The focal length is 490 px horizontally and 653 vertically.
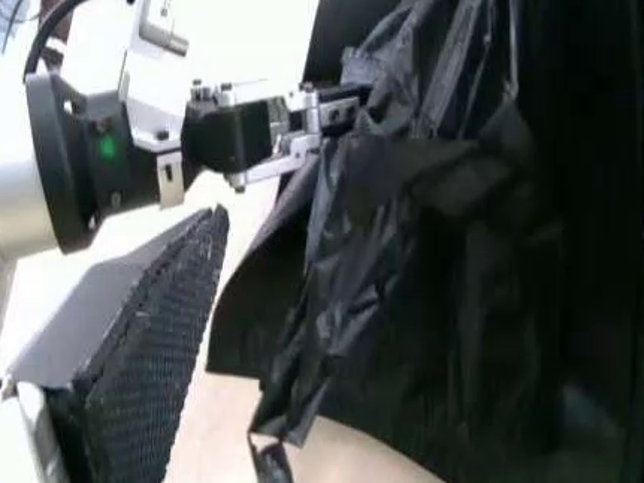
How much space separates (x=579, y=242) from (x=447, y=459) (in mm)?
157

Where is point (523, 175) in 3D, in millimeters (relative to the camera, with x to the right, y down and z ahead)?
(138, -34, 317)

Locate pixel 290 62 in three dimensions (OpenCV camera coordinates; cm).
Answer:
(-3.2, -13.8, 49.5)

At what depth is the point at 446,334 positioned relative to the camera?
36.1 cm

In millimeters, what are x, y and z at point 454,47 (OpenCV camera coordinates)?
(95, -104, 332)

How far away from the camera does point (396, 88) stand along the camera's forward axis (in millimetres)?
337

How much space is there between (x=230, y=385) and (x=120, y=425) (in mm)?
418

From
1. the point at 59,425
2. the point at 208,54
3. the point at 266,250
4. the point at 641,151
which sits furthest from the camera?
the point at 208,54

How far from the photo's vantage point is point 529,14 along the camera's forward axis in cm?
31.8

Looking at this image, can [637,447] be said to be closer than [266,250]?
Yes

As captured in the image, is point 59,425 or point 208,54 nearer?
point 59,425

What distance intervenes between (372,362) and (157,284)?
30.8 cm

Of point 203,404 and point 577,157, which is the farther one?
point 203,404

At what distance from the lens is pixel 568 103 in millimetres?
311

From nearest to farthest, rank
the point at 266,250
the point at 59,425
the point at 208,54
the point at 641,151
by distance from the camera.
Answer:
the point at 59,425 < the point at 641,151 < the point at 266,250 < the point at 208,54

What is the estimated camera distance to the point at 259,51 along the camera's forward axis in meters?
0.52

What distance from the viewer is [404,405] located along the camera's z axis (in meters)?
0.38

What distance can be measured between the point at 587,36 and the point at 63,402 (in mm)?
334

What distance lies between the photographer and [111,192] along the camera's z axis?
29.1 centimetres

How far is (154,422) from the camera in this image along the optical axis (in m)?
0.09

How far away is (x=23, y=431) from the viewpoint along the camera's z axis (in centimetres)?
6.5

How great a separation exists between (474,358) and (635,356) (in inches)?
4.15

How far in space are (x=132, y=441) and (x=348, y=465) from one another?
1.184 ft
